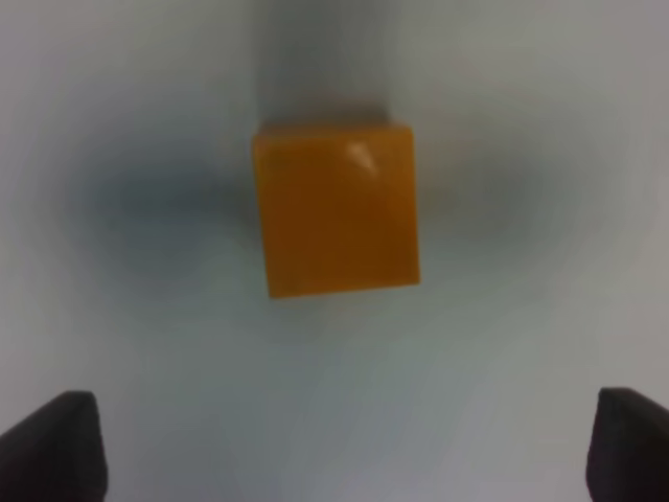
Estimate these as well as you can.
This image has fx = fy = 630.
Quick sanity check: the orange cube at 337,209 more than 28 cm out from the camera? No
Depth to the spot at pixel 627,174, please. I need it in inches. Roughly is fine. About 8 in
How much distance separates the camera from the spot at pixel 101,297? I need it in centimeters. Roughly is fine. About 21 cm
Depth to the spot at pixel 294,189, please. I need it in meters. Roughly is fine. About 0.17 m
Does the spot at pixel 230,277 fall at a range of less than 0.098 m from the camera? No
